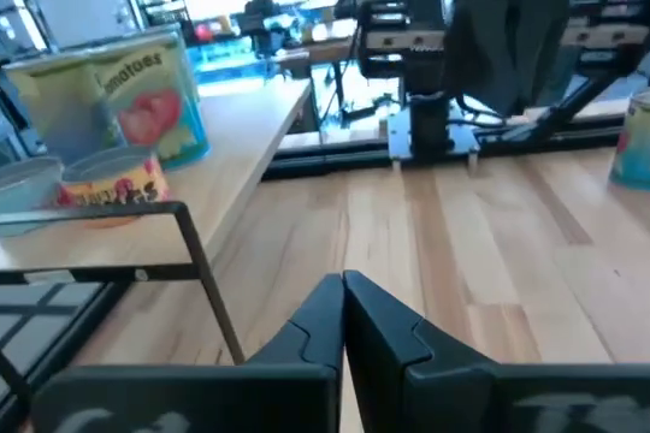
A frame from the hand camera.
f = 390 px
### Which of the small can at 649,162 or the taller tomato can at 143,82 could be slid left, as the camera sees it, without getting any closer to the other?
the taller tomato can

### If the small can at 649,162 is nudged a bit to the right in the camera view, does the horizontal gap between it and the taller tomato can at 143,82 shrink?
no

